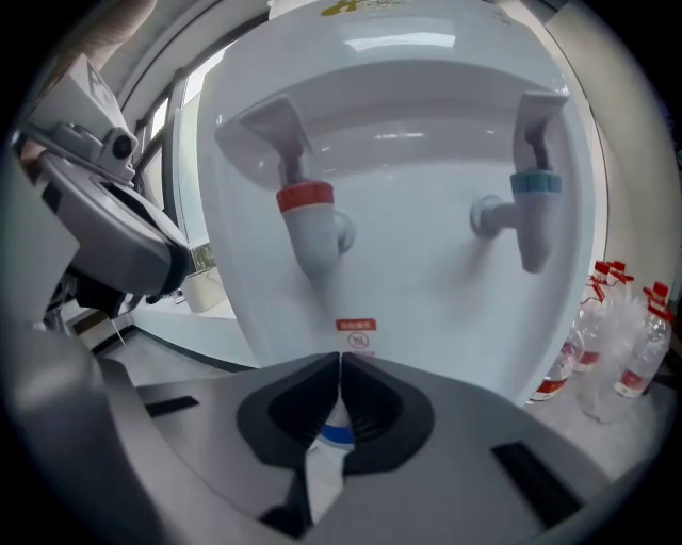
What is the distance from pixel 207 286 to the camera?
28.12 inches

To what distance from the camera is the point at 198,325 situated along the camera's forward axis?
0.669 meters

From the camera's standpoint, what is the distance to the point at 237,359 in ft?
2.153

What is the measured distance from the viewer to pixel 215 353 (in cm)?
69.9

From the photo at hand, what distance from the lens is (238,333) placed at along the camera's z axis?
1.971ft

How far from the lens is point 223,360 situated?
2.288 feet

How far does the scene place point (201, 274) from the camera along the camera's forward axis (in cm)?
68.5
